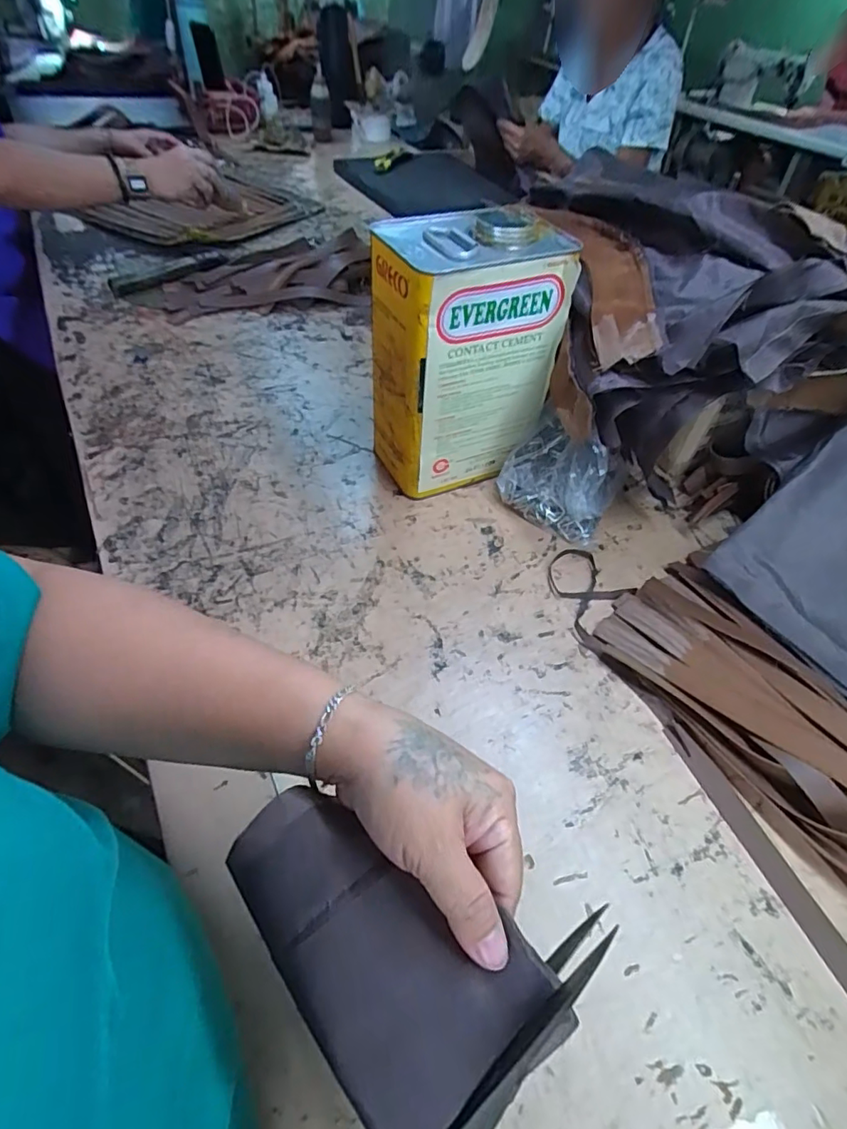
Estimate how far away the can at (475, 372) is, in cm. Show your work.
Edge pixels: (475, 211), (475, 483)
Real span ≈ 26.2 cm
Apparent span = 483 − 211 = 272 px
Focal length ≈ 540 px
Distance from the camera = focal length × real span / apparent span = 540 × 26.2 / 272 = 52.0 cm
